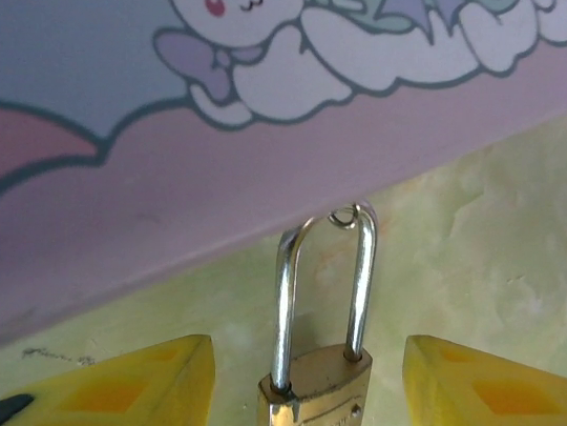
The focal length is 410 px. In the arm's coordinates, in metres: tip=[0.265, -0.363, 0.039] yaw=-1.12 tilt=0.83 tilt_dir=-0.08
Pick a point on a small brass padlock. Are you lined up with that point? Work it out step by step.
Small brass padlock: at (314, 408)
Spot straight below the gripper: (267, 319)
Error right in the picture ~ 0.004 m
Error up in the picture ~ -0.019 m
Picture right, in the arm's axes = (cos(yaw), sin(yaw)) = (cos(-1.12), sin(-1.12)) = (0.436, -0.900)
Picture up, in the arm's axes = (-sin(yaw), cos(yaw)) = (0.900, 0.436)
Move = error right * picture right + error up * picture up = 0.004 * (0.436, -0.900) + (-0.019) * (0.900, 0.436) = (-0.015, -0.012) m
Goal = tip + move = (0.265, -0.363) + (-0.015, -0.012) = (0.250, -0.375) m
Distance to move = sqrt((-0.015)**2 + (-0.012)**2) = 0.019 m
Lined up (within 0.02 m)? 0.019 < 0.02, so yes
